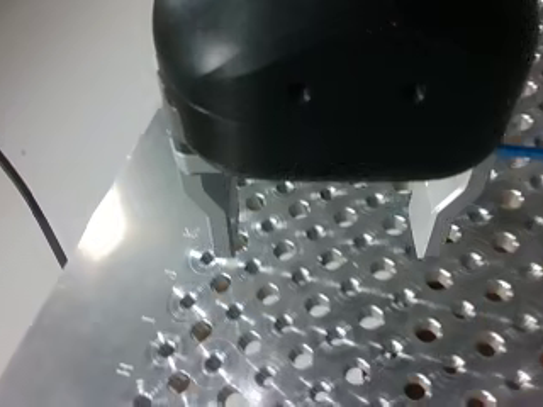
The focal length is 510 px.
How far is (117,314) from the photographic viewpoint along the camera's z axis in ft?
0.68

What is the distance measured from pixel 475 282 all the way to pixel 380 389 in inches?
2.02

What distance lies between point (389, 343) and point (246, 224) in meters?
0.08

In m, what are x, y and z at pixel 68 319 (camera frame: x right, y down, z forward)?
(-0.082, 0.047, 0.210)

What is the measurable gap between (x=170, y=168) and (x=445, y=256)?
130 mm

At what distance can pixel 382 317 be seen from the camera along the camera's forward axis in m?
0.18

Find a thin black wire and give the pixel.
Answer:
(0, 160)

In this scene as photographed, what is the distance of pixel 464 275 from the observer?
184 millimetres

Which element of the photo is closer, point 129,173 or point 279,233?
point 279,233

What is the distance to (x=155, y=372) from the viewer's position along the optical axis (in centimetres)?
19.0

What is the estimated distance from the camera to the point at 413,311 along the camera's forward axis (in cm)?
18.1

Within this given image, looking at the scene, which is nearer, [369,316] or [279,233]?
[369,316]

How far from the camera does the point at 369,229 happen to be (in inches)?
7.99

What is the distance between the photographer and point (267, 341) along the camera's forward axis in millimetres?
187

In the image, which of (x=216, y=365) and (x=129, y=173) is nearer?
(x=216, y=365)

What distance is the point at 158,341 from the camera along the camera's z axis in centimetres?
19.6

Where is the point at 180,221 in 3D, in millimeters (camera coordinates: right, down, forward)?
(-40, 8, 226)

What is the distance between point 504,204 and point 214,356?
124 millimetres
